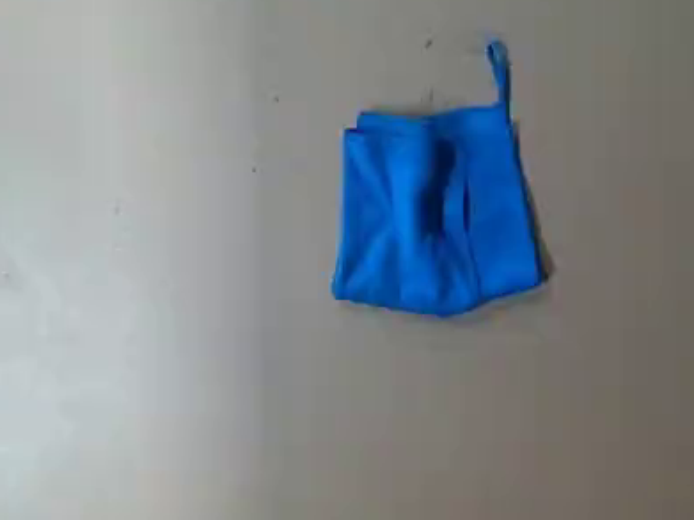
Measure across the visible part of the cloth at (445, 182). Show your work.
Actual size ≈ 13.8 cm
Edge pixels: (343, 199), (520, 171)
Size in the image = √((520 - 343)² + (199 - 171)²) = 179 px
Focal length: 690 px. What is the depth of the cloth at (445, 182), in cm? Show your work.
Depth = focal length · actual size / size in the image = 690 · 13.8 / 179 = 53.2 cm
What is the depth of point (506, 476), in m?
0.598
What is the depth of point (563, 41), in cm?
51.0
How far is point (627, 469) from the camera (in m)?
0.596
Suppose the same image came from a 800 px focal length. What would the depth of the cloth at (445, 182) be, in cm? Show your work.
Depth = focal length · actual size / size in the image = 800 · 13.8 / 179 = 61.7 cm
